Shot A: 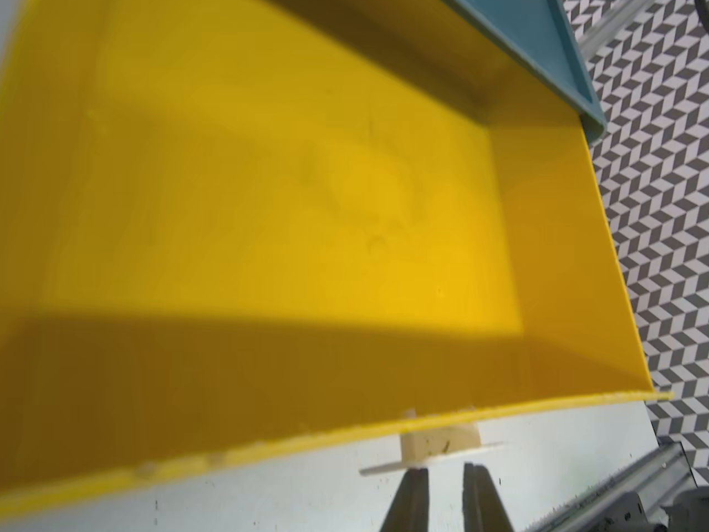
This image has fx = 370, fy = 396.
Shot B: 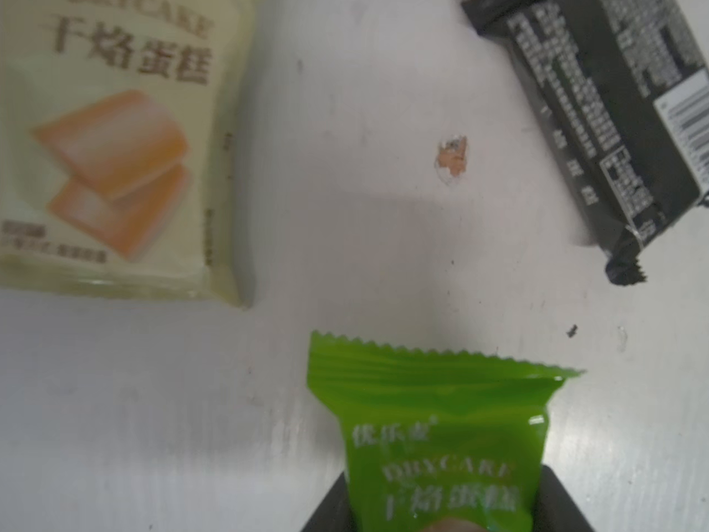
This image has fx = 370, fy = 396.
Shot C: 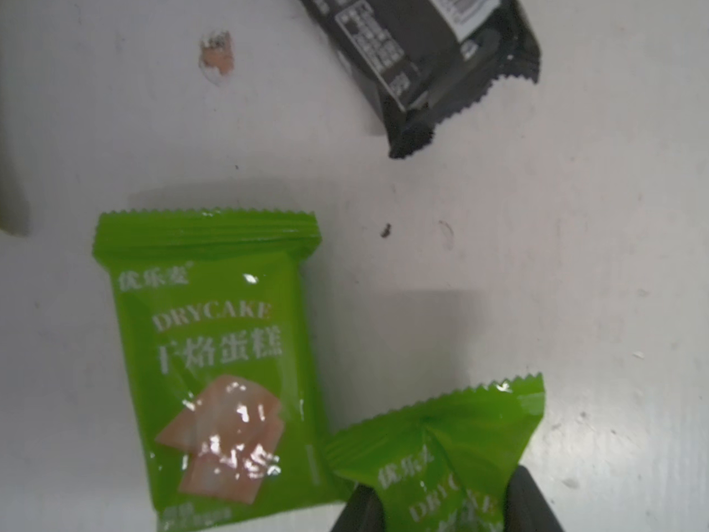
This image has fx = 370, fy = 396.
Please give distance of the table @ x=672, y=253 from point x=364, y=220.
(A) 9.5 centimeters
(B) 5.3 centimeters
(A) 9.5 centimeters
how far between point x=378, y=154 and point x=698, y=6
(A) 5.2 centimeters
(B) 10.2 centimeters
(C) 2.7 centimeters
(B) 10.2 centimeters
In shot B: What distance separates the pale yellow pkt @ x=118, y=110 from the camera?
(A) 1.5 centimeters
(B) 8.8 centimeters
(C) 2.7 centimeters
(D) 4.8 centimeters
(B) 8.8 centimeters
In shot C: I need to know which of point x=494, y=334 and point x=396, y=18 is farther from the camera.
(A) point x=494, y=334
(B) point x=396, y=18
(A) point x=494, y=334
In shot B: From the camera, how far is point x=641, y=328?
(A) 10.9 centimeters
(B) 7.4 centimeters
(A) 10.9 centimeters
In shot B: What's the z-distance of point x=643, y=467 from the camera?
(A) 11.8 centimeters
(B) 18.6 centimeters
(A) 11.8 centimeters
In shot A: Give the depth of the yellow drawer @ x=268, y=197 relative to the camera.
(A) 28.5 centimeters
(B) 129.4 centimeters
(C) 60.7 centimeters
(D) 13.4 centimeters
(D) 13.4 centimeters
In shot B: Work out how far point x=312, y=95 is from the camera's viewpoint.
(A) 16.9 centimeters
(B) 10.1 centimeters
(B) 10.1 centimeters
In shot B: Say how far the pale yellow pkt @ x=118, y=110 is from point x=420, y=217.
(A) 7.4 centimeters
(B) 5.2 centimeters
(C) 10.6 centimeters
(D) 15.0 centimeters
(A) 7.4 centimeters
